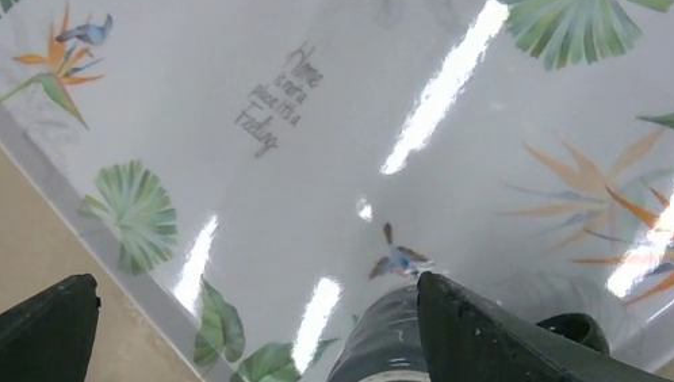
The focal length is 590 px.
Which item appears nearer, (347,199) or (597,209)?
(597,209)

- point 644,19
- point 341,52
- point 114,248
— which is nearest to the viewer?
point 644,19

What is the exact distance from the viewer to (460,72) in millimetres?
289

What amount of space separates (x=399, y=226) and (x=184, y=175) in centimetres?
12.6

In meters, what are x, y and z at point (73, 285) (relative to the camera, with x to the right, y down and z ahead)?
(-0.060, 0.021, 0.126)

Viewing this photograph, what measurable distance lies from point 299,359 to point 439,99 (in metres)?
0.157

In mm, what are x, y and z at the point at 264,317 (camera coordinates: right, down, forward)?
(-41, 71, 327)

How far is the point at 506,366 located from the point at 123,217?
29.5 cm

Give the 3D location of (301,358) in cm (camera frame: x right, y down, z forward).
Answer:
(-2.1, 9.3, 32.4)

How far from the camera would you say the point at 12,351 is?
91 millimetres

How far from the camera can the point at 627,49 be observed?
0.272m

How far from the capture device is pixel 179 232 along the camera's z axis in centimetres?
33.7

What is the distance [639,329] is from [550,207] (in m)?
0.067

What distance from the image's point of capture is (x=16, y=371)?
93mm

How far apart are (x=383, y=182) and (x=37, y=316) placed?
0.707 feet

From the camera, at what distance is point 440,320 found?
0.436 ft

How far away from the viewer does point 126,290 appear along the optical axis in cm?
33.6

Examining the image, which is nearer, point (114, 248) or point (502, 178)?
point (502, 178)

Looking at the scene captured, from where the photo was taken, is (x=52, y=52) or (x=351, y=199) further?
(x=52, y=52)

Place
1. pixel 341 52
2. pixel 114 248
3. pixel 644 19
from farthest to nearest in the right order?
pixel 114 248
pixel 341 52
pixel 644 19

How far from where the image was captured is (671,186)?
27.2cm

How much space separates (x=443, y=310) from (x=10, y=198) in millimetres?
352

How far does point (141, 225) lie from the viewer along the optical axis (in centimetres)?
34.5
